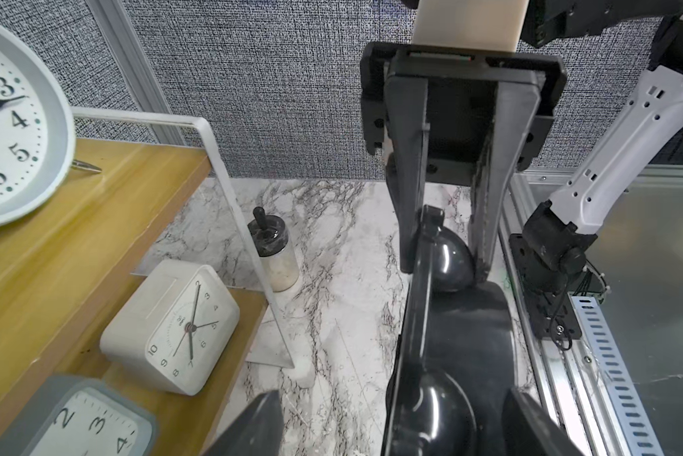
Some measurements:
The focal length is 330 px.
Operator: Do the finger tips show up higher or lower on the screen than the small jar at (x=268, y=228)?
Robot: Lower
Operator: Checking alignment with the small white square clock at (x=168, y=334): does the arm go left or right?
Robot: Left
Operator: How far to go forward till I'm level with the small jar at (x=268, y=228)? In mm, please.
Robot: Approx. 370 millimeters
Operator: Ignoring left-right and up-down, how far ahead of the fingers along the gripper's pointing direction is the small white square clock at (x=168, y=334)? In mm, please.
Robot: Approx. 127 millimeters
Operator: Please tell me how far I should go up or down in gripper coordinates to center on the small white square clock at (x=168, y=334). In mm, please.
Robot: Down: 100 millimeters
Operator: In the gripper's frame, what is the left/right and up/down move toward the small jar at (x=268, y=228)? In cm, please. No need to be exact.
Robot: Left: 17 centimeters / down: 15 centimeters
